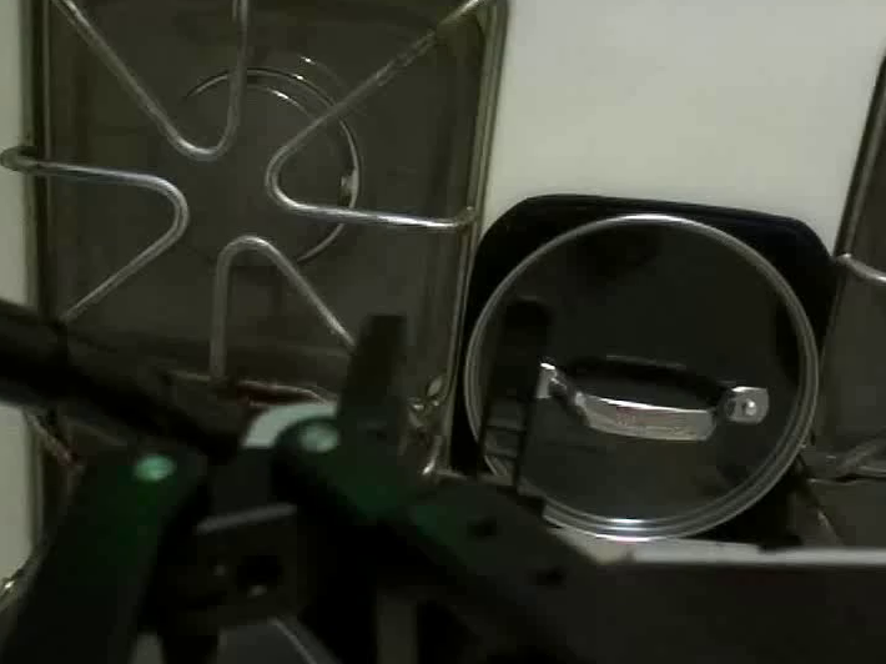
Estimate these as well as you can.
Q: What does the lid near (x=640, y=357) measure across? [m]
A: 0.167 m wide.
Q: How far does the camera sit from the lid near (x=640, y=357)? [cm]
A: 44.2 cm from the camera.
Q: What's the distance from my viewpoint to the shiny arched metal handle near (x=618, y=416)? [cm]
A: 40.5 cm.
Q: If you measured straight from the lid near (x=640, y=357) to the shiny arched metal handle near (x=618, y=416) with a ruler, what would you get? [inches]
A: It comes to 1.8 in.
